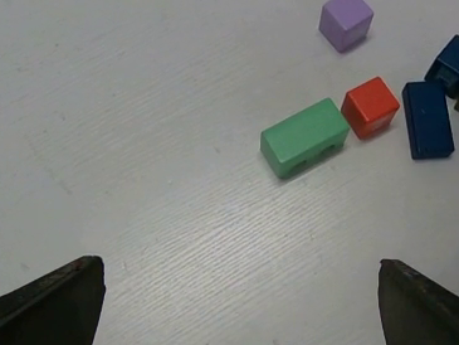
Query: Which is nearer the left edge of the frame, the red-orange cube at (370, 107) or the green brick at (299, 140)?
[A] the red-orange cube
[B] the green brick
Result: B
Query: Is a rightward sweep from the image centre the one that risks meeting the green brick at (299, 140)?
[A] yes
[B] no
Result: A
